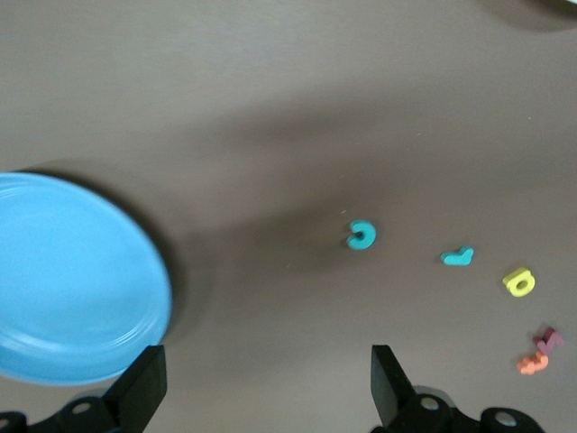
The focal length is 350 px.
Prompt: The blue plate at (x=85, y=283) sideways from the fingers: how far?
Response: Left 16.8 cm.

Prompt: How far away along the pointing direction is the blue plate from the gripper fingertips?
Response: Approximately 13.5 cm.

